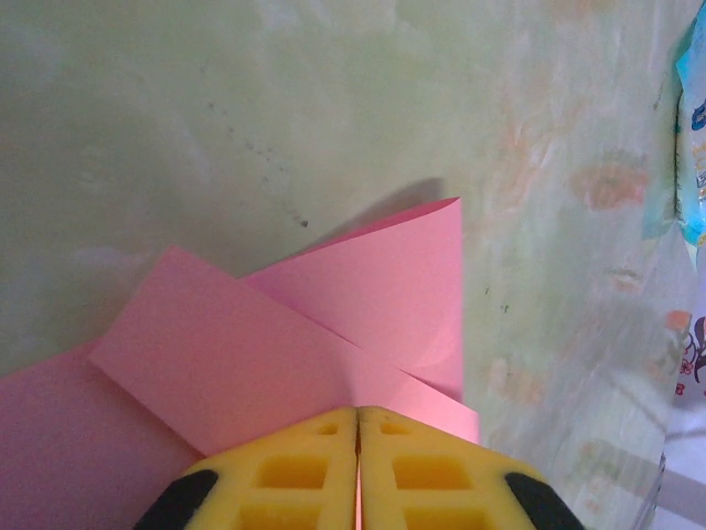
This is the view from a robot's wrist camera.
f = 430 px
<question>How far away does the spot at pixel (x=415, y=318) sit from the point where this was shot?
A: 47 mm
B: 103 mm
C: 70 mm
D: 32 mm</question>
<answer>B</answer>
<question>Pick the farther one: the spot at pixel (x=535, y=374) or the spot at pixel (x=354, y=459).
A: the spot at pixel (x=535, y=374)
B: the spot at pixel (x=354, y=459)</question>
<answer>A</answer>
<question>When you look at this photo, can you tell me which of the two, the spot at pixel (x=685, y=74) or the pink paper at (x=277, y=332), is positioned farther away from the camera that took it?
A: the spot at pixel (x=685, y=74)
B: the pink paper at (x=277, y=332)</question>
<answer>A</answer>
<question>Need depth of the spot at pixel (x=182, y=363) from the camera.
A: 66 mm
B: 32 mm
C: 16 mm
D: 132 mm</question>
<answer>A</answer>
